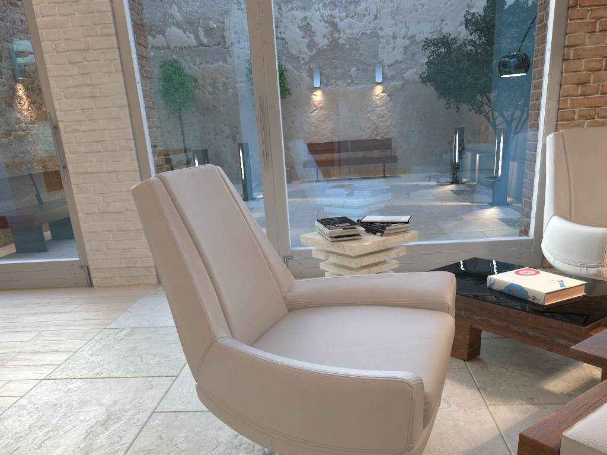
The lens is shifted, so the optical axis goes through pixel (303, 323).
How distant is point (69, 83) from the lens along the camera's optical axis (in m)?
3.67

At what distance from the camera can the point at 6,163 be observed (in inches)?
158

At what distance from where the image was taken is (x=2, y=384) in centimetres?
258

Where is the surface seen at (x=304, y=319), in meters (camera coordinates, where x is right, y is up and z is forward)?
(0.01, 0.02, 1.96)

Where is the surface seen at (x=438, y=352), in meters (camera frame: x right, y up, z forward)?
(0.43, -0.09, 1.63)

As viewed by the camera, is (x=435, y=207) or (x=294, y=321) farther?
(x=435, y=207)

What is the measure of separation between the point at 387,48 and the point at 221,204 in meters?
2.38

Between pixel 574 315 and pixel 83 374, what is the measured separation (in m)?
2.29

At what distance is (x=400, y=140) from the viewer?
147 inches

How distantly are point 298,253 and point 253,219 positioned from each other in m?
2.02

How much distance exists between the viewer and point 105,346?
298 centimetres

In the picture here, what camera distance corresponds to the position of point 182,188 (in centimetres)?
168

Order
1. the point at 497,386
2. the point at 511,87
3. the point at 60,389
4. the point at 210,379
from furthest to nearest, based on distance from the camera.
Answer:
the point at 511,87 > the point at 60,389 > the point at 497,386 > the point at 210,379

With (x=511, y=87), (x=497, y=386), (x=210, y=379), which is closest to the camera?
(x=210, y=379)

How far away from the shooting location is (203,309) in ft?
5.16

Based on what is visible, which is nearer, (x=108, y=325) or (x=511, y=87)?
(x=108, y=325)

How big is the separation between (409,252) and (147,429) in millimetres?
2544

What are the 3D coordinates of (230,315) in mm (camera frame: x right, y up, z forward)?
(-240, 27, 1696)

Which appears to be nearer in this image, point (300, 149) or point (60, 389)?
point (60, 389)

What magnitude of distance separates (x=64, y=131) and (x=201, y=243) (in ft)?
9.22

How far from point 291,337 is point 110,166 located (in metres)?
2.78

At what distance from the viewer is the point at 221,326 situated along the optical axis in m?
1.63

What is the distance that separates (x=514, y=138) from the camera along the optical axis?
3.66 m
